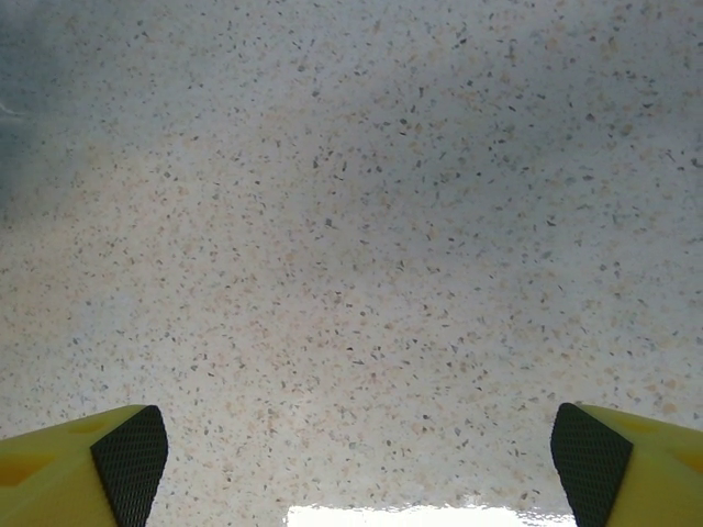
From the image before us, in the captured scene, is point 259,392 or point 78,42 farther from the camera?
point 78,42

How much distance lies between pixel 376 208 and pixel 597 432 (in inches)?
5.57

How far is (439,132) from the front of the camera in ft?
0.635

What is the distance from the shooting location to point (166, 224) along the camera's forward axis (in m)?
0.251

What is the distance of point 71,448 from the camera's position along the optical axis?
7.0cm

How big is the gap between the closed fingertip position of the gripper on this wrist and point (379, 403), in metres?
0.106

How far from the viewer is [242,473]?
0.219 metres

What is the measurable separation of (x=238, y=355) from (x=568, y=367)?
155 mm

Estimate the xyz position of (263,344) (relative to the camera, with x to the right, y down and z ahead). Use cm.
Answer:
(-4.6, 3.9, 22.0)

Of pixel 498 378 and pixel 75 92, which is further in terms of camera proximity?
pixel 75 92

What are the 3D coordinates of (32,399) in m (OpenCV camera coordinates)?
(-0.214, 0.088, 0.284)

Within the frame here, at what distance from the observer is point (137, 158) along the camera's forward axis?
0.263 metres

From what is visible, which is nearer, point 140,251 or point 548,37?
point 548,37

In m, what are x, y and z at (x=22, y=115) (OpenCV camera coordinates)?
(-0.241, -0.111, 0.310)

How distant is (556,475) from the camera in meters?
0.166

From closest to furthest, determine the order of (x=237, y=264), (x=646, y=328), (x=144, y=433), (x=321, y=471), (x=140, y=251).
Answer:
1. (x=144, y=433)
2. (x=646, y=328)
3. (x=321, y=471)
4. (x=237, y=264)
5. (x=140, y=251)

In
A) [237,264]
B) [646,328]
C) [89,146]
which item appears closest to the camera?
[646,328]

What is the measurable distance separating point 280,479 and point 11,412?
0.701 feet

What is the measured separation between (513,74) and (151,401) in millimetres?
253

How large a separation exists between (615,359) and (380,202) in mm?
116

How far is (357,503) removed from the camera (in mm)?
195

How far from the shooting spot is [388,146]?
20.2 centimetres

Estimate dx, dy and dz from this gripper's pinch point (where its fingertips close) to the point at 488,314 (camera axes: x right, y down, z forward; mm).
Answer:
(55, -15, 87)

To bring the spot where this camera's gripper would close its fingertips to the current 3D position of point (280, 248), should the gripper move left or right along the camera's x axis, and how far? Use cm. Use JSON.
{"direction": "left", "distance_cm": 3.8}

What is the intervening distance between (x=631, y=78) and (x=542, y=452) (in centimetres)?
15.1

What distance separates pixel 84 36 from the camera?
291 millimetres

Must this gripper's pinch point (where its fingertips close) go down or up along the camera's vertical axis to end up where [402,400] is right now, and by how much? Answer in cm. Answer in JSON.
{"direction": "down", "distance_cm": 2.4}
